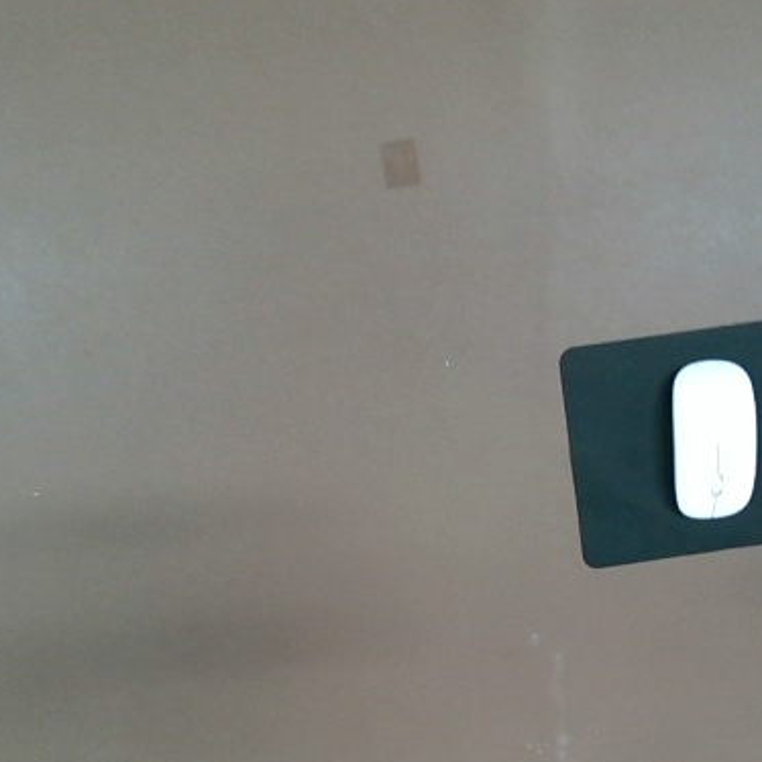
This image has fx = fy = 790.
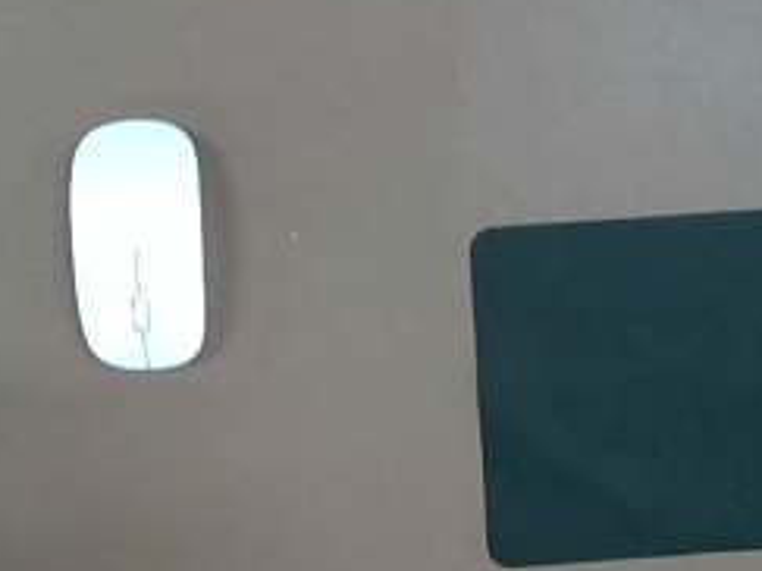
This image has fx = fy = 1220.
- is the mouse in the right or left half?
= left
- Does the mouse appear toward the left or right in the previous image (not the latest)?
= right
